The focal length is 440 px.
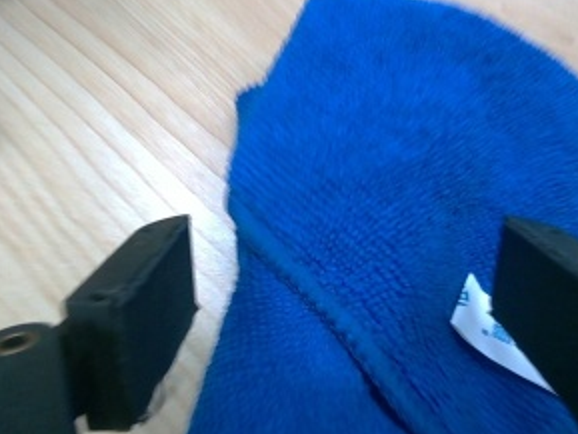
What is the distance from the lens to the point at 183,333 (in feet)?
0.291

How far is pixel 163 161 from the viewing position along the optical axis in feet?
0.519

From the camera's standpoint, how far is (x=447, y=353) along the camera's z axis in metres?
0.113

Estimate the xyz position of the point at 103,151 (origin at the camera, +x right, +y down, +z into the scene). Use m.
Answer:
(-0.067, -0.024, 0.160)

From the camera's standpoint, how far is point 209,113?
16.9 cm

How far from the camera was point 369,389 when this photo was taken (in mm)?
101

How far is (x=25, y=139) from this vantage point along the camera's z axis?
16.2cm

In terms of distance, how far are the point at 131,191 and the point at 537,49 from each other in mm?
176

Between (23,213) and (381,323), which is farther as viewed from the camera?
(23,213)

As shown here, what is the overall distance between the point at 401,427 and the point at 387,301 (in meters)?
0.036

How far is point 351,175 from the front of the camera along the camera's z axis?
5.86 inches

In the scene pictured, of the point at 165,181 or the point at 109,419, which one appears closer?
the point at 109,419

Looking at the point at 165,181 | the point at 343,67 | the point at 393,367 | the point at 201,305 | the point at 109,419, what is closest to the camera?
the point at 109,419

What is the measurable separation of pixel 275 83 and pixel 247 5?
5.5 centimetres

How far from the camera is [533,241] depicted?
0.266ft

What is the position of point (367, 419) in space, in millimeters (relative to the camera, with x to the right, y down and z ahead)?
(18, 46, 97)

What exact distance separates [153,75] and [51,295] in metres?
0.094
